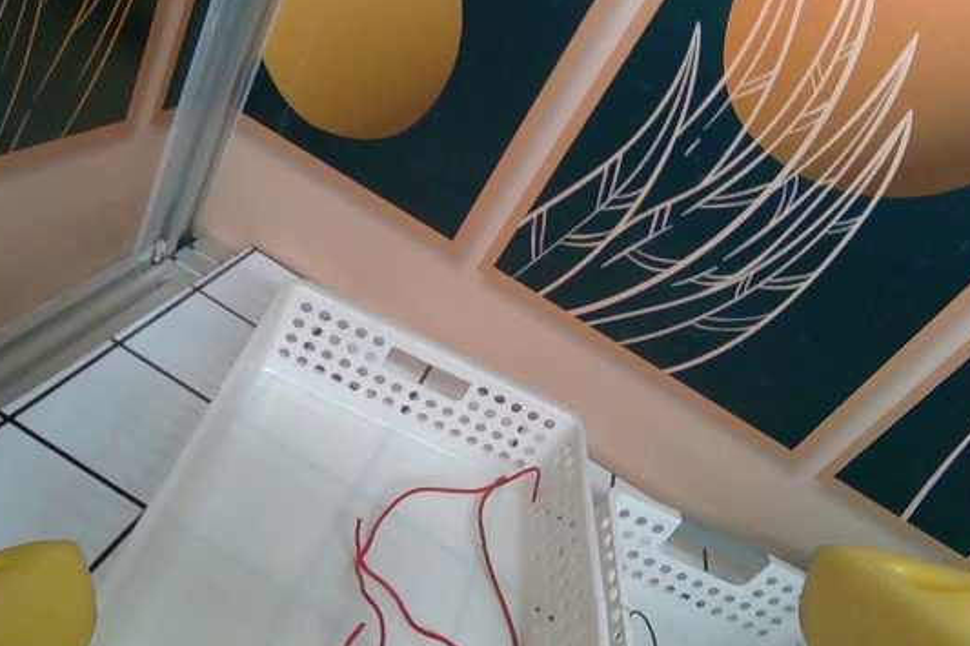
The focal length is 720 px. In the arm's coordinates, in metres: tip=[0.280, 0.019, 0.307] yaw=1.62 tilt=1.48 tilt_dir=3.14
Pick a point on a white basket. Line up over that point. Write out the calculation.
White basket: pixel (232, 605)
Going straight down, the gripper lands: below the picture
Gap right in the picture: about 0.022 m
Gap up in the picture: about 0.189 m
Picture right, in the arm's axes = (cos(yaw), sin(yaw)) = (cos(1.62), sin(1.62)) = (-0.049, 0.999)
Picture up, in the arm's axes = (-sin(yaw), cos(yaw)) = (-0.999, -0.049)
Move = gap right * picture right + gap up * picture up = 0.022 * (-0.049, 0.999) + 0.189 * (-0.999, -0.049) = (-0.190, 0.013) m
Goal = tip + move = (0.280, 0.019) + (-0.190, 0.013) = (0.090, 0.032) m
Distance to move = sqrt((-0.190)^2 + 0.013^2) = 0.190 m
Already lined up (within 0.02 m)? 0.190 >= 0.02, so no
